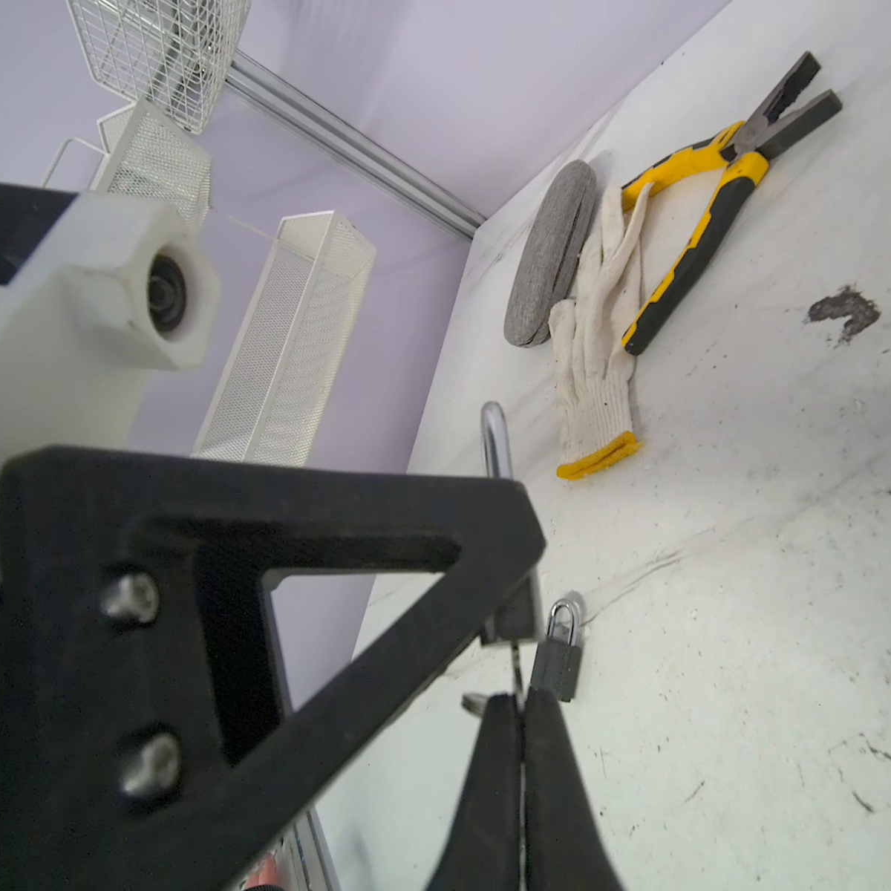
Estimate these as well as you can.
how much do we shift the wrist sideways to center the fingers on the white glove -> 6.0cm right
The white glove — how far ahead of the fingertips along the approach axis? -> 28.7cm
